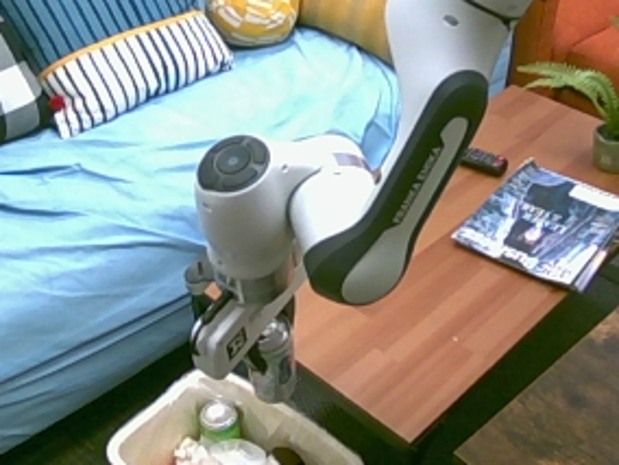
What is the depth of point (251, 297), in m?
0.893
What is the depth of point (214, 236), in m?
0.831
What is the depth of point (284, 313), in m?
1.017
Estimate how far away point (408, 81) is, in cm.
74.7
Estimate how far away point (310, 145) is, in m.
0.856
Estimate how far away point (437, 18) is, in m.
0.726
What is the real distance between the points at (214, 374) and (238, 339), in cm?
4.3
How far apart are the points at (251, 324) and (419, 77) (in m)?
0.355
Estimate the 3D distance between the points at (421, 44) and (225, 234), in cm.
25.9
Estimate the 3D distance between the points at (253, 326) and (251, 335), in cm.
1.1
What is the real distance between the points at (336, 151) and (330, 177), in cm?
3.7
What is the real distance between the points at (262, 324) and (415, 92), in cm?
35.4
